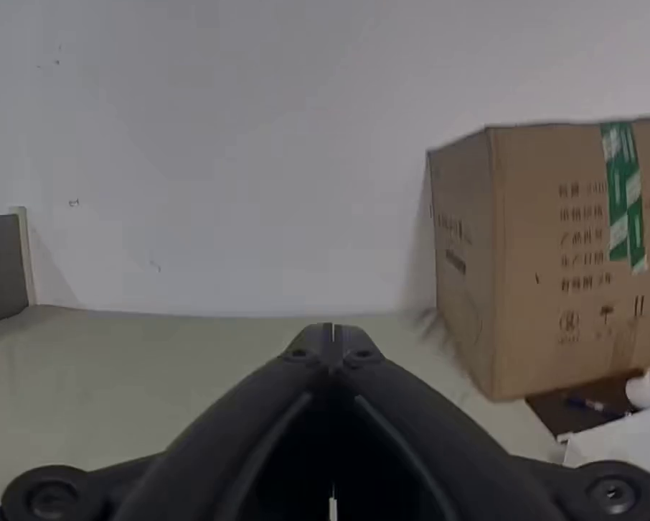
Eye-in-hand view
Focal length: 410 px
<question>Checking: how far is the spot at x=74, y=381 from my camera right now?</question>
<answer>80.0 cm</answer>
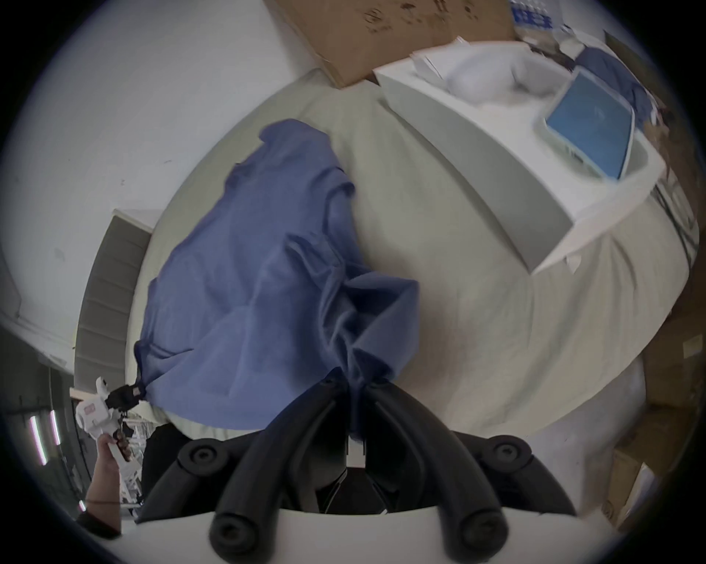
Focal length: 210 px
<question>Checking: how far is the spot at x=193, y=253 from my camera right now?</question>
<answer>30.8 cm</answer>
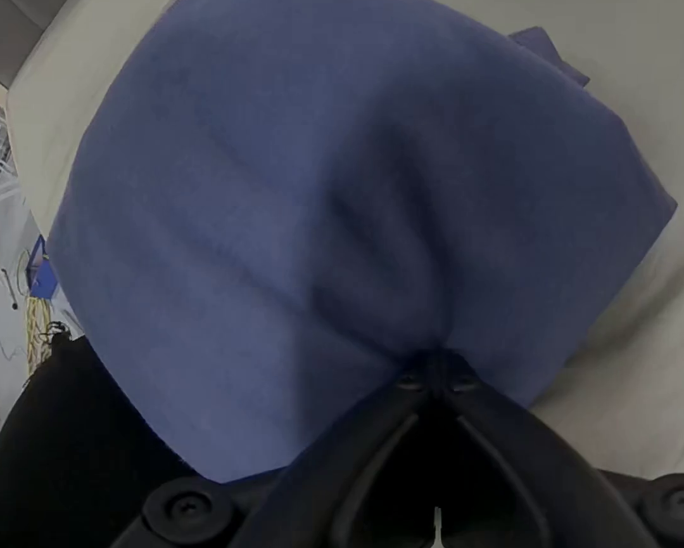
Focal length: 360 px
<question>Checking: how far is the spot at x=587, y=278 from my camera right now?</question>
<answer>8.9 cm</answer>
